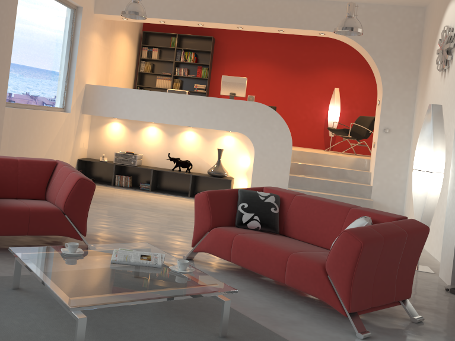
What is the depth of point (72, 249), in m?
3.618
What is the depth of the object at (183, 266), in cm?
353.2
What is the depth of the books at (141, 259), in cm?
366.6
